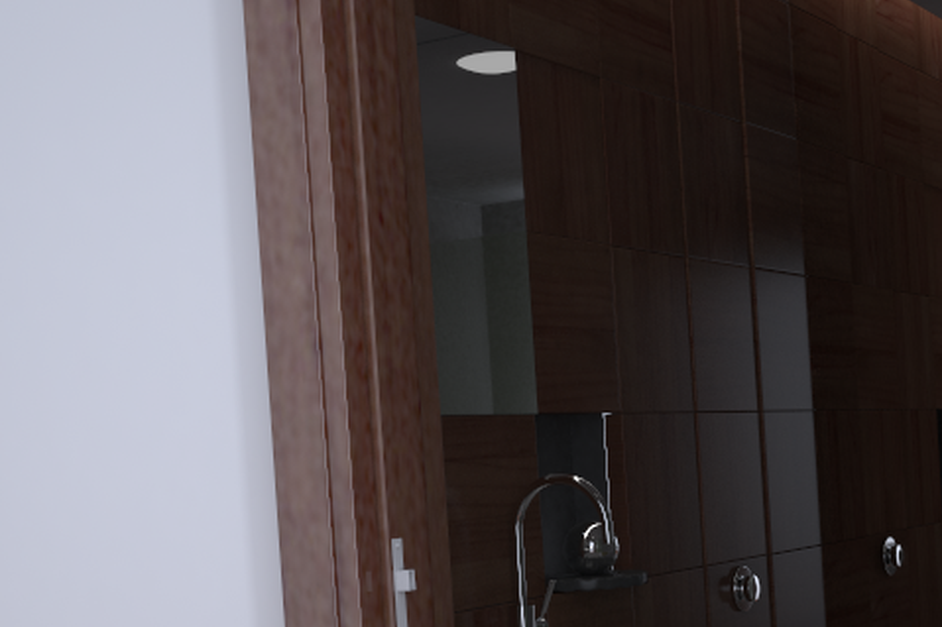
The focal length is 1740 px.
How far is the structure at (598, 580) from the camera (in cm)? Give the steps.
Opposite edges: (548, 585), (647, 579)
Physical size ≈ 18.1 cm
Apparent size = sqrt((647 - 548)^2 + (585 - 579)^2) = 99 px
Distance = focal length * physical size / apparent size = 1740 * 18.1 / 99 = 318.1 cm
